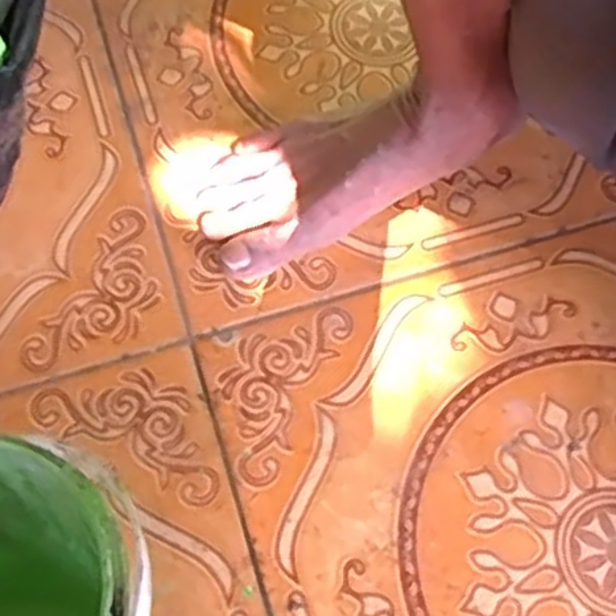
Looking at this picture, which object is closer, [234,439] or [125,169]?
[234,439]

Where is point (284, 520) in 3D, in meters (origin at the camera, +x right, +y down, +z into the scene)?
(-0.014, 0.122, 0.503)

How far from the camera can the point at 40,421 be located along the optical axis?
51.5cm

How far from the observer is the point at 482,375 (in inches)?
21.46

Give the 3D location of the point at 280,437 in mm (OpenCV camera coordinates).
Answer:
(-17, 77, 522)

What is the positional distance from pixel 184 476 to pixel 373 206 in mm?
206

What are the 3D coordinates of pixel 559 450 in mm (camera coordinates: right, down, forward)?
(152, 86, 528)

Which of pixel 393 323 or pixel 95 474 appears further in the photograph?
pixel 393 323

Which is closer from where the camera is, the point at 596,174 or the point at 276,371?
the point at 276,371

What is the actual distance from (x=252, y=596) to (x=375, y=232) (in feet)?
0.80

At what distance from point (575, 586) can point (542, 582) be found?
19 millimetres

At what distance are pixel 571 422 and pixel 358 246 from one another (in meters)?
0.17

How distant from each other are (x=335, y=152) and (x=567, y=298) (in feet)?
0.59

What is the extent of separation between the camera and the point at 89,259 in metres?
0.56

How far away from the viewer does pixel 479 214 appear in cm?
59.0

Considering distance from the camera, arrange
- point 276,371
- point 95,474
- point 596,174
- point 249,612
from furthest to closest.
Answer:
point 596,174 > point 276,371 > point 249,612 > point 95,474

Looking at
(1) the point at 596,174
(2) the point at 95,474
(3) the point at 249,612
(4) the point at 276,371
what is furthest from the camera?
(1) the point at 596,174

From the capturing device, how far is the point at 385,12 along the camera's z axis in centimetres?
65.4

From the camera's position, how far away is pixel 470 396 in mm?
538

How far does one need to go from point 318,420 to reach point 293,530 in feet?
0.22

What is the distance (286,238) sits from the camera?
547 mm

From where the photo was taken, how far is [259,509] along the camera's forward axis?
0.50m

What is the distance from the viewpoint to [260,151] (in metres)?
0.58
